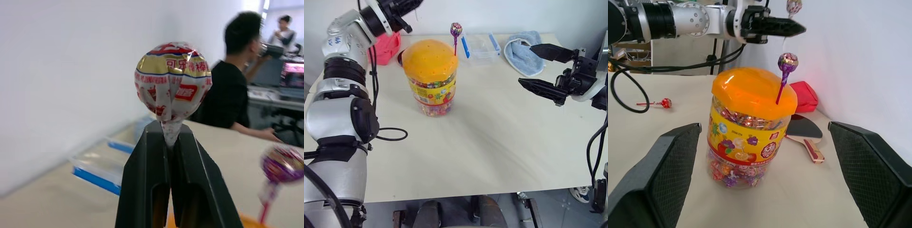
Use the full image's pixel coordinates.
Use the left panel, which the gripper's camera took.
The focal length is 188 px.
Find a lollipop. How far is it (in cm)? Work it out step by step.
Location: (173, 80)
Edge pixels: (153, 49), (193, 113)
Apparent span = sqrt((193 - 153)^2 + (113 - 49)^2) = 75 px
Actual span ≈ 2.9 cm
Distance from the camera = focal length * actual span / apparent span = 188 * 2.9 / 75 = 7.3 cm
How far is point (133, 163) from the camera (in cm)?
6.5
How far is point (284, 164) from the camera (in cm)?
14.6
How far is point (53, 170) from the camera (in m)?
0.485
